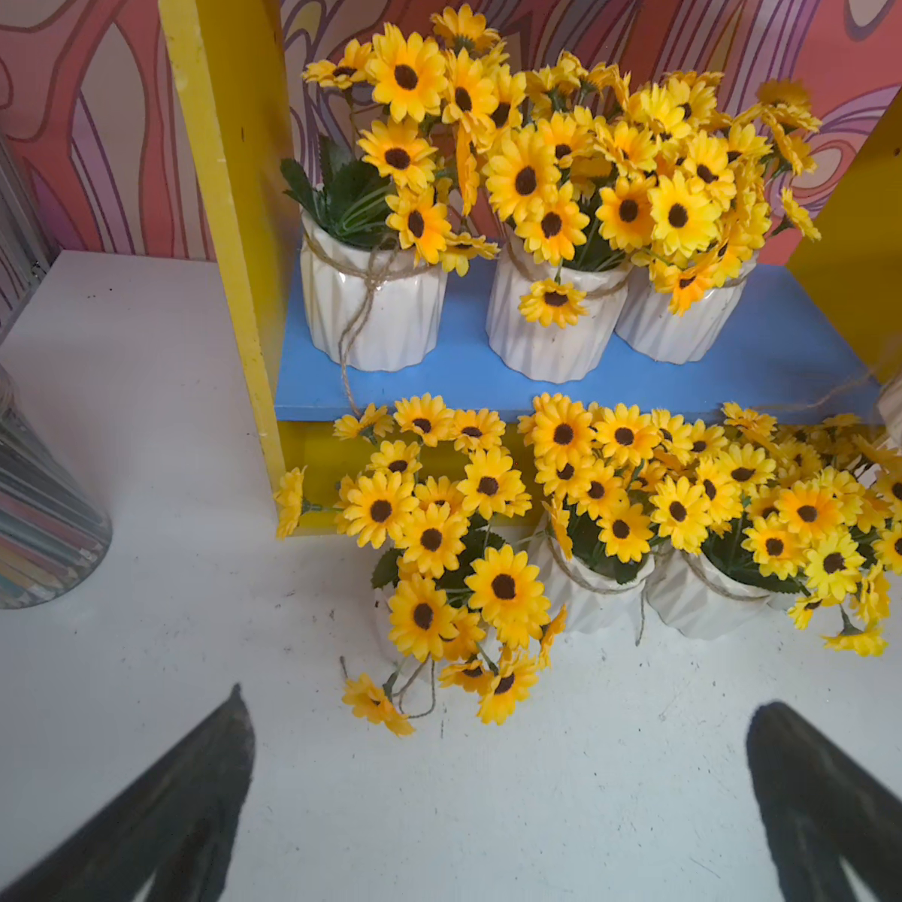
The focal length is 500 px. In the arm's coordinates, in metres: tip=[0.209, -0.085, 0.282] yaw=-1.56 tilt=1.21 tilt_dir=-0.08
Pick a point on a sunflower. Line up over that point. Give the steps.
Sunflower: at (406, 67)
Spot straight below the gripper: (393, 866)
Gap right in the picture ≈ -0.047 m, after correcting for the viewing angle (in raw pixels, the point is right of the landing spot)
Gap up in the picture ≈ 0.238 m
Picture right, in the arm's axes = (cos(yaw), sin(yaw)) = (cos(-1.56), sin(-1.56)) = (0.011, -1.000)
Picture up, in the arm's axes = (-sin(yaw), cos(yaw)) = (1.000, 0.011)
Move = gap right × picture right + gap up × picture up = -0.047 × (0.011, -1.000) + 0.238 × (1.000, 0.011) = (0.237, 0.050) m
Goal = tip + move = (0.209, -0.085) + (0.237, 0.050) = (0.446, -0.035) m
Length of the move = √(0.237² + 0.050²) = 0.242 m
Already lined up (within 0.02 m)? 0.242 ≥ 0.02, so no
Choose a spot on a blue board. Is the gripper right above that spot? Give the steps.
Blue board: at (776, 361)
Spot straight below the gripper: (393, 866)
Gap right in the picture ≈ 0.268 m
Gap up in the picture ≈ 0.305 m
Picture right, in the arm's axes = (cos(yaw), sin(yaw)) = (cos(-1.56), sin(-1.56)) = (0.011, -1.000)
Picture up, in the arm's axes = (-sin(yaw), cos(yaw)) = (1.000, 0.011)
Move = gap right × picture right + gap up × picture up = 0.268 × (0.011, -1.000) + 0.305 × (1.000, 0.011) = (0.308, -0.265) m
Goal = tip + move = (0.209, -0.085) + (0.308, -0.265) = (0.517, -0.350) m
Length of the move = √(0.308² + (-0.265)²) = 0.406 m
Lined up (within 0.02 m)? 0.406 ≥ 0.02, so no
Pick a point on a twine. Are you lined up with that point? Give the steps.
Twine: at (376, 276)
Spot straight below the gripper: (393, 866)
Gap right in the picture ≈ -0.054 m
Gap up in the picture ≈ 0.225 m
Picture right, in the arm's axes = (cos(yaw), sin(yaw)) = (cos(-1.56), sin(-1.56)) = (0.011, -1.000)
Picture up, in the arm's axes = (-sin(yaw), cos(yaw)) = (1.000, 0.011)
Move = gap right × picture right + gap up × picture up = -0.054 × (0.011, -1.000) + 0.225 × (1.000, 0.011) = (0.224, 0.056) m
Goal = tip + move = (0.209, -0.085) + (0.224, 0.056) = (0.433, -0.029) m
Length of the move = √(0.224² + 0.056²) = 0.231 m
Lined up (within 0.02 m)? 0.231 ≥ 0.02, so no
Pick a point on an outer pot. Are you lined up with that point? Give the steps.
Outer pot: at (396, 340)
Spot straight below the gripper: (393, 866)
Gap right in the picture ≈ -0.041 m
Gap up in the picture ≈ 0.228 m
Picture right, in the arm's axes = (cos(yaw), sin(yaw)) = (cos(-1.56), sin(-1.56)) = (0.011, -1.000)
Picture up, in the arm's axes = (-sin(yaw), cos(yaw)) = (1.000, 0.011)
Move = gap right × picture right + gap up × picture up = -0.041 × (0.011, -1.000) + 0.228 × (1.000, 0.011) = (0.228, 0.044) m
Goal = tip + move = (0.209, -0.085) + (0.228, 0.044) = (0.437, -0.041) m
Length of the move = √(0.228² + 0.044²) = 0.232 m
Lined up (within 0.02 m)? 0.232 ≥ 0.02, so no
